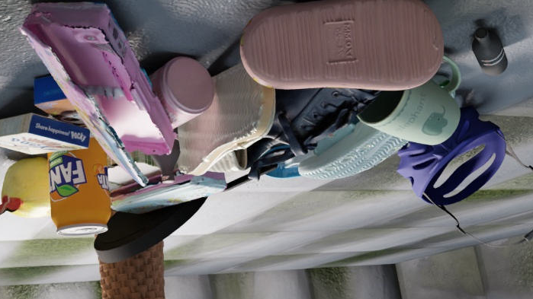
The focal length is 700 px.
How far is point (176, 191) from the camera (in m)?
1.061
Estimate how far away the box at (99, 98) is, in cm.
67.8
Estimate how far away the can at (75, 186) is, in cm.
93.2
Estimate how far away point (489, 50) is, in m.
0.769
